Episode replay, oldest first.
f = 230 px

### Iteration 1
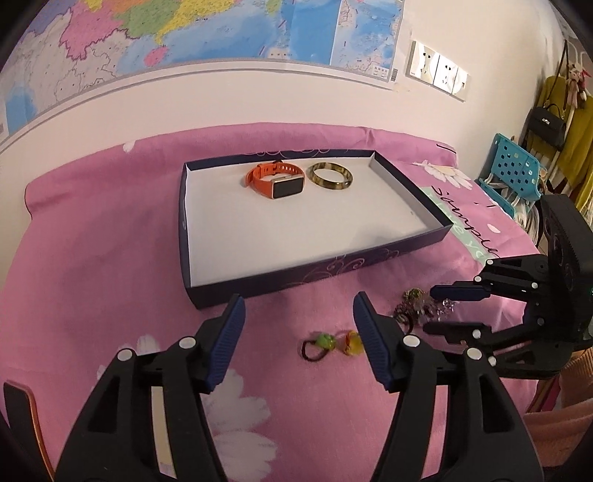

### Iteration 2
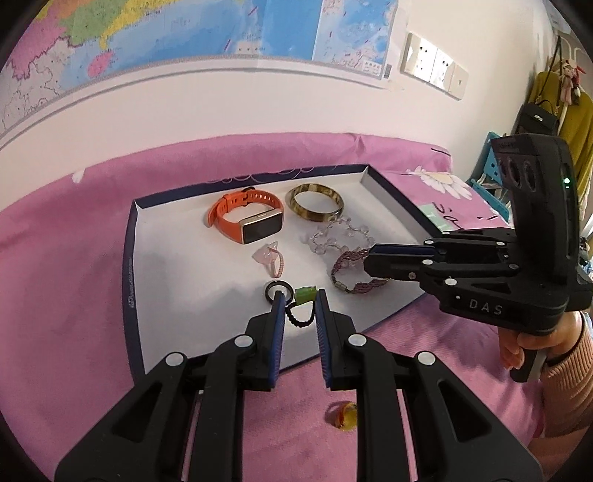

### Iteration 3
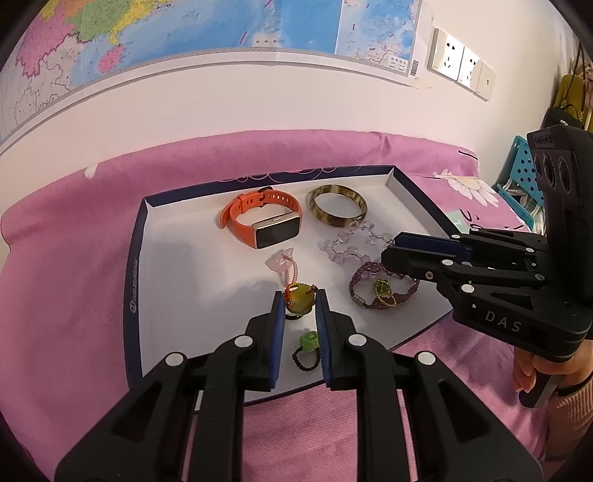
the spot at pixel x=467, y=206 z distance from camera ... 0.29 metres
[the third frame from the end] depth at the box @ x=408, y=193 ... 0.30 metres
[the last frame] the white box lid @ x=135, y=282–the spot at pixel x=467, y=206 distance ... 0.43 metres
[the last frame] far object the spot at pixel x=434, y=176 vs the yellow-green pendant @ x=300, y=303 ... The spot at pixel x=434, y=176
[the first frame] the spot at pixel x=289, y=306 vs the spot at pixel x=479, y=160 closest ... The spot at pixel x=289, y=306
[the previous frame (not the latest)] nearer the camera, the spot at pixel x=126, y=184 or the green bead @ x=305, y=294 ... The green bead @ x=305, y=294
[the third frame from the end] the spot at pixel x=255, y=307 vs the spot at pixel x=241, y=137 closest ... The spot at pixel x=255, y=307
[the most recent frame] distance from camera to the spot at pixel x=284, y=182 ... 0.23 metres
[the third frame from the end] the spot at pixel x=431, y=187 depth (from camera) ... 0.35 metres
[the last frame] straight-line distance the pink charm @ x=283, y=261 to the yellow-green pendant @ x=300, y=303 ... 0.06 metres
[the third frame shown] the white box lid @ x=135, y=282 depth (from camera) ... 0.13 metres
